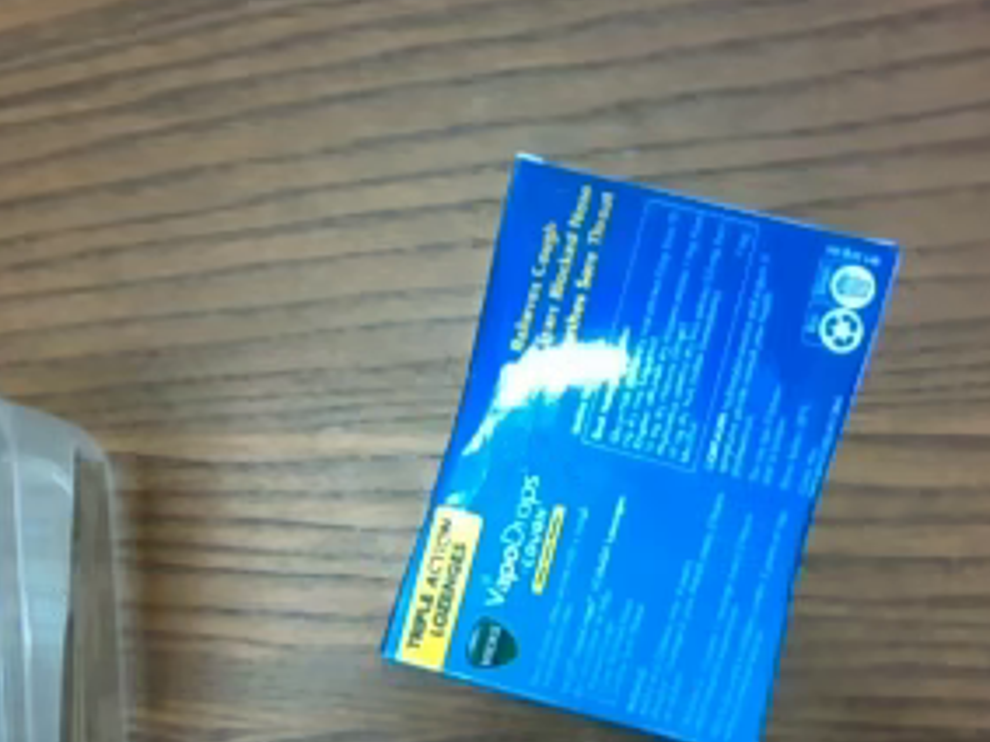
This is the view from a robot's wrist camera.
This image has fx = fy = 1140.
| true width of the blue box at pixel (683, 309) | 7.4 cm |
| camera range to the blue box at pixel (683, 309) | 23.7 cm |
| the blue box at pixel (683, 309) long side | 11.0 cm |
